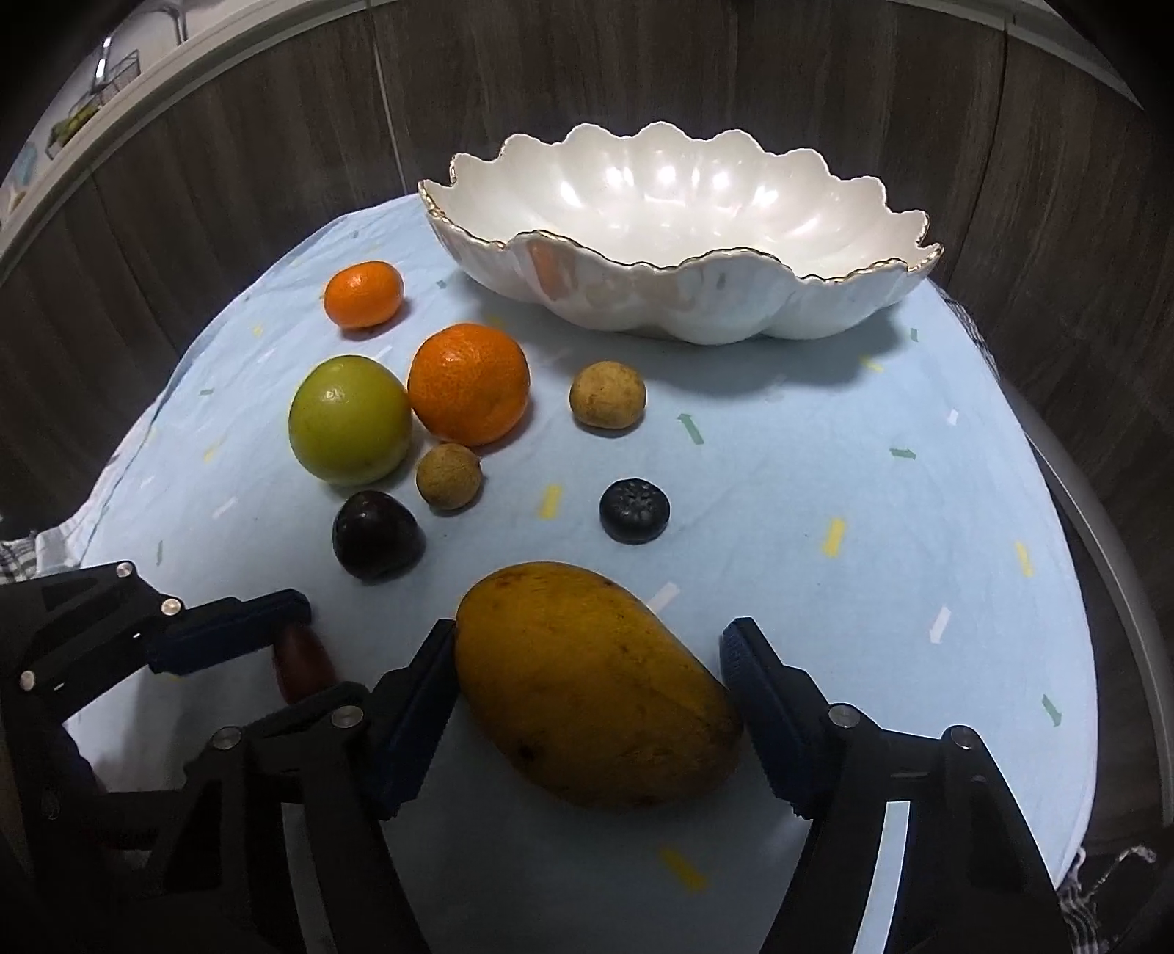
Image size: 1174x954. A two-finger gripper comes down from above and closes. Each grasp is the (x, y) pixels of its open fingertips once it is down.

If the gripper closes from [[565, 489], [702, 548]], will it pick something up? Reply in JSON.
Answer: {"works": true}

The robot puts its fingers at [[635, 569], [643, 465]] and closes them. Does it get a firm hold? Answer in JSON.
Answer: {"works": true}

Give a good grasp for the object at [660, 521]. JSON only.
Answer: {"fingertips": [[546, 508], [722, 516]]}

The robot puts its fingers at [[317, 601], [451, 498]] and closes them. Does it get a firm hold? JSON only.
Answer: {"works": false, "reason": "blocked"}

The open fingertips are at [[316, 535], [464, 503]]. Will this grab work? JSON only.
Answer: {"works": false, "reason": "blocked"}

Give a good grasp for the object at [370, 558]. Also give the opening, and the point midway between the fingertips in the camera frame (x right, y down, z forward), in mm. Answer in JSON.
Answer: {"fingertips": [[316, 545], [464, 536]], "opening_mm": 58, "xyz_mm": [-69, 12, 137]}

